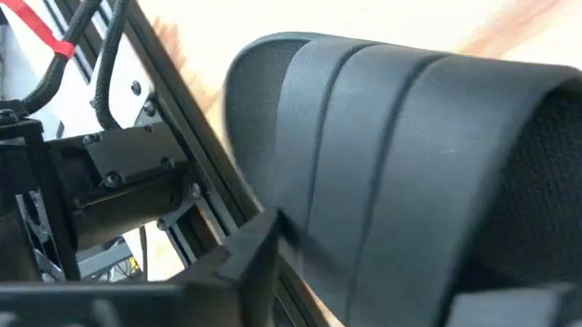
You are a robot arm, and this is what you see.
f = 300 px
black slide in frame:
YES
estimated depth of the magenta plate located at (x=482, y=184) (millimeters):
not in frame
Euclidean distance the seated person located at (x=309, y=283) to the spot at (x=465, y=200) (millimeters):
not in the image
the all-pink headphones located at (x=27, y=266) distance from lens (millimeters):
not visible
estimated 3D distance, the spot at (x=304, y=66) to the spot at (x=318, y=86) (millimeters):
9
